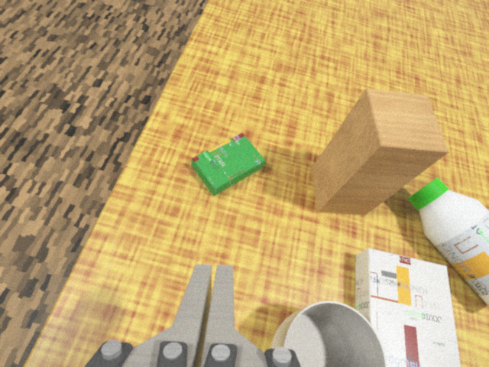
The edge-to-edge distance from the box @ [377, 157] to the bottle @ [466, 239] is 3.2cm.
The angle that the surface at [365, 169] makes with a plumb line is 0 degrees.
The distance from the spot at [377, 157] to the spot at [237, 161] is 11.6cm.
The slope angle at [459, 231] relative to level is 51 degrees.
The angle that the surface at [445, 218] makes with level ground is 60 degrees.
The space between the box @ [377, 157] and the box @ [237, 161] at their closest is 4.8cm.
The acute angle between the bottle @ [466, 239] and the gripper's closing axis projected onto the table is 54 degrees.
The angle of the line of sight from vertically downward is 29 degrees.
